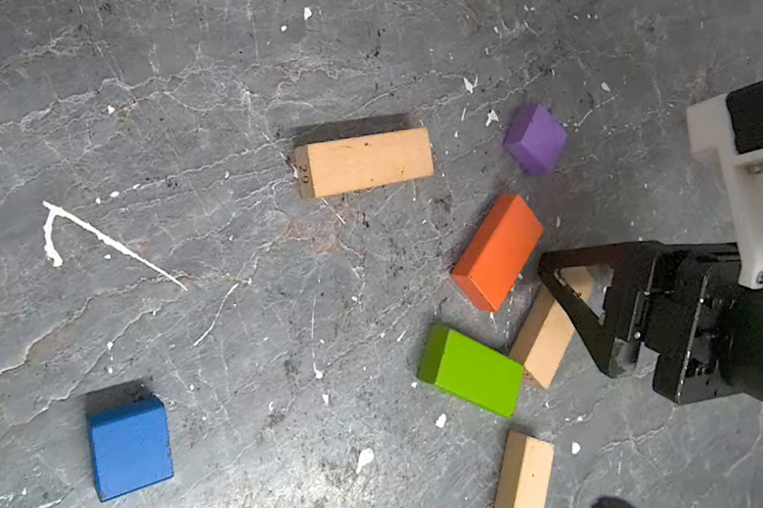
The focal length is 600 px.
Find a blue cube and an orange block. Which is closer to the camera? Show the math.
Blue cube: pixel (131, 432), depth: about 24.2 cm
Orange block: pixel (493, 262), depth: about 33.8 cm
Comparison: 24.2 < 33.8
Closer: blue cube
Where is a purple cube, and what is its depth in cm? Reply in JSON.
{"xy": [534, 140], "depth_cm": 35.9}
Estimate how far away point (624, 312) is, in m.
0.299
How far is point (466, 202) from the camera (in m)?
0.351
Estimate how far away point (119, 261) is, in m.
0.259
